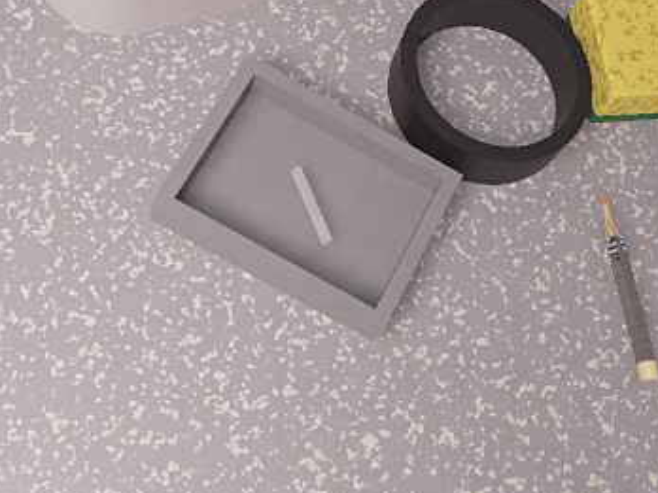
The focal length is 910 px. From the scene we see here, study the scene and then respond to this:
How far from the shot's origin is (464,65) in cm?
44.0

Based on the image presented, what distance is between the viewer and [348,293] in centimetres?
38.6

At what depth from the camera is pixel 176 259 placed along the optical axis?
1.249 feet

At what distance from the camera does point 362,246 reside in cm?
39.4

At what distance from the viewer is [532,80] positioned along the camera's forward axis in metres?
0.44

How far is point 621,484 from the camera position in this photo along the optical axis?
1.247ft

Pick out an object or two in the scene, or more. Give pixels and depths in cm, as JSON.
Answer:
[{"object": "tray", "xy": [267, 208], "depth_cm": 39.3}, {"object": "pencil", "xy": [628, 299], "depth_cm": 40.3}]
